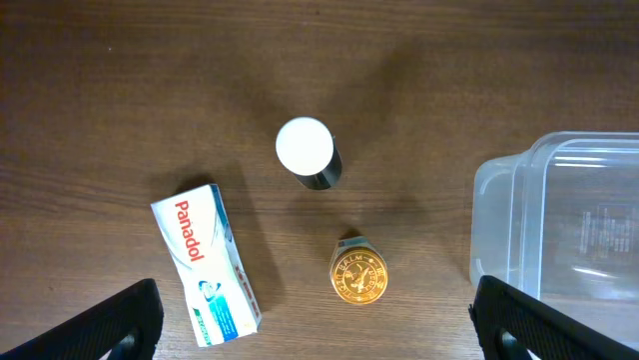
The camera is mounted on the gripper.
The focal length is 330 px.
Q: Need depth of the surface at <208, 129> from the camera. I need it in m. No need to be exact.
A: 0.28 meters
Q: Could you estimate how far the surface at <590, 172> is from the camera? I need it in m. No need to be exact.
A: 0.27 meters
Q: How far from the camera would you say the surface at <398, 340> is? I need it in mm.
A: 276 millimeters
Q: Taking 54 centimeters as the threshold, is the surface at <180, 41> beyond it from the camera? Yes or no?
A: no
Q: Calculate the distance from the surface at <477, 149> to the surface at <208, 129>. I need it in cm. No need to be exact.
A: 23 centimeters
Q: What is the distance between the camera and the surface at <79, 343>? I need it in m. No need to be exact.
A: 0.06 meters
